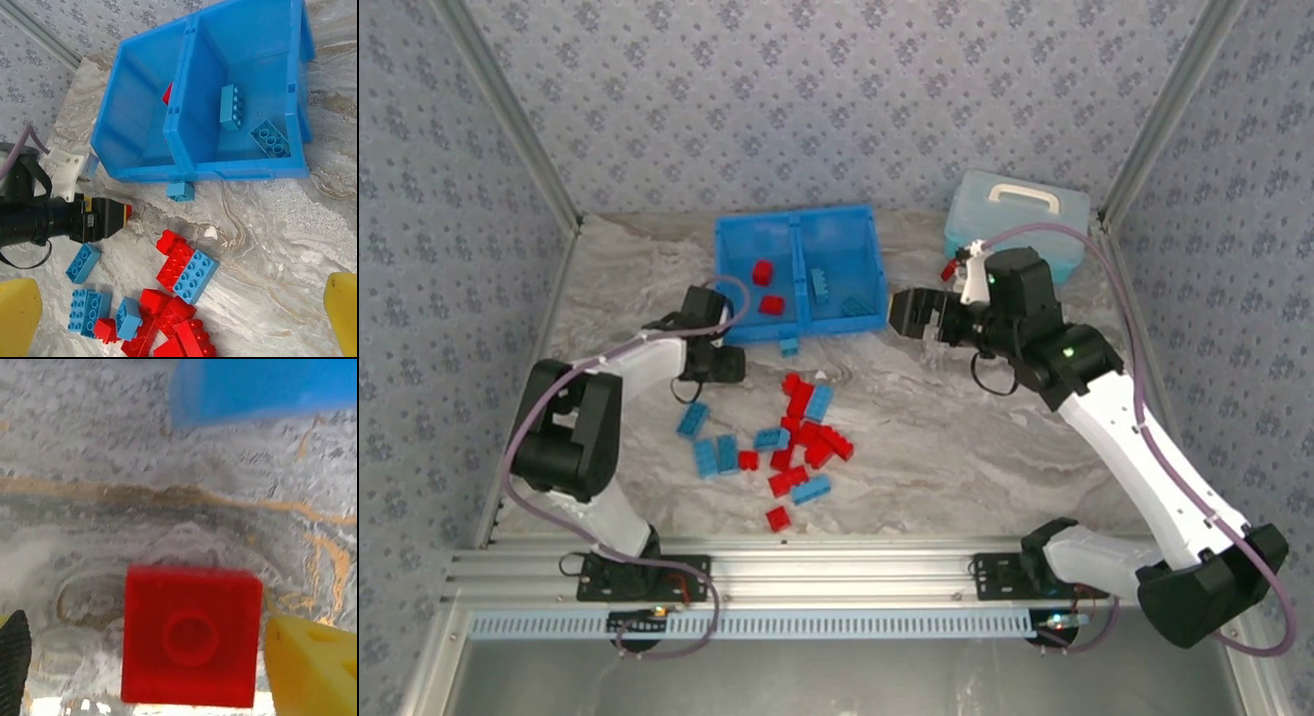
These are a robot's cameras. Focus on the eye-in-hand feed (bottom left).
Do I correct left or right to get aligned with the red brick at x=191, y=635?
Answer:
right
